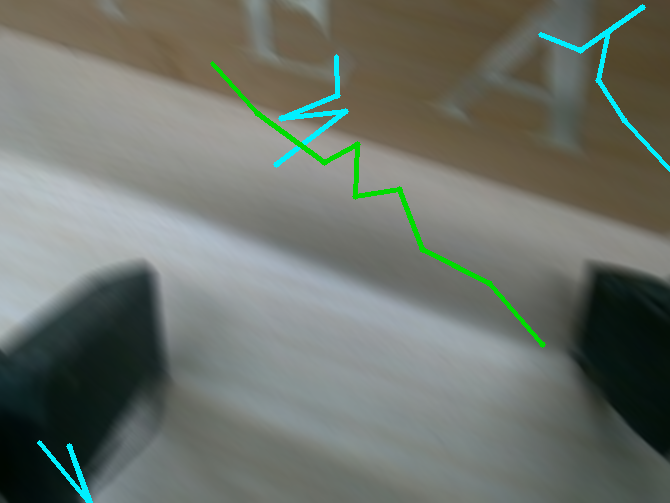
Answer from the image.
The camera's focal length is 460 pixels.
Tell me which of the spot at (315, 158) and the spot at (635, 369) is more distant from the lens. The spot at (315, 158).
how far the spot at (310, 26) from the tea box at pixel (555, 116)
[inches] Approx. 2.1 in.
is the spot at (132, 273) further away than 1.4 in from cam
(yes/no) Yes.
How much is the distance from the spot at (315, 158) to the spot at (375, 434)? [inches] Approx. 2.7 in.
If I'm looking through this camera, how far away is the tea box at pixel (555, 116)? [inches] Approx. 3.6 in.
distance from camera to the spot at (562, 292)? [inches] Approx. 4.2 in.
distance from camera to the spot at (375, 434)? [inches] Approx. 3.7 in.
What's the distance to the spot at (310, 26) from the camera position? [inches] Approx. 3.8 in.
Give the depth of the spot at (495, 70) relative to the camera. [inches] Approx. 3.5 in.
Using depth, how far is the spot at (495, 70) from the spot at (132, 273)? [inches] Approx. 3.0 in.
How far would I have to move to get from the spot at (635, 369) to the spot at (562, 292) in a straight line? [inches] Approx. 1.3 in.
